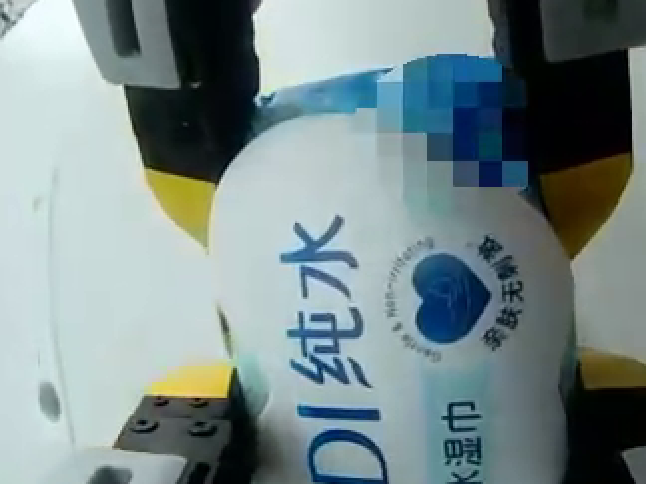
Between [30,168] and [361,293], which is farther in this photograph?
[30,168]

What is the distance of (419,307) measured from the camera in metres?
0.071

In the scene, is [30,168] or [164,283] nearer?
[164,283]

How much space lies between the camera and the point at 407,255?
0.072m

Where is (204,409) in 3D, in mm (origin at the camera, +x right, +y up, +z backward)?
(-26, -35, -82)

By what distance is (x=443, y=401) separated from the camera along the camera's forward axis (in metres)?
0.069

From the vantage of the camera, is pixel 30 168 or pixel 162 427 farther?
pixel 30 168

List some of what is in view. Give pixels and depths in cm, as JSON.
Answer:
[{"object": "white desk", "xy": [36, 291], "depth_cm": 36.6}, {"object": "wet-wipe pack", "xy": [395, 351], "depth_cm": 7.2}]

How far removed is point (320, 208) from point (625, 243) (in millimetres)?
217

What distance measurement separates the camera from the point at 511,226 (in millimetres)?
70

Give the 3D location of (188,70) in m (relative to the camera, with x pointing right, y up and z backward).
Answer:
(-0.025, 0.030, -0.070)

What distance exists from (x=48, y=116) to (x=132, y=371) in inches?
13.39

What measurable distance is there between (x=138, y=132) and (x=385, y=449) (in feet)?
0.265

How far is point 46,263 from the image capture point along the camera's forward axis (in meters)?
0.368

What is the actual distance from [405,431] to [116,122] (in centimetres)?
40.2

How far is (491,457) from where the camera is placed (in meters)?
0.067

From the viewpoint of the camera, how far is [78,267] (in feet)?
1.140

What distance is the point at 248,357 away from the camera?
8.6cm
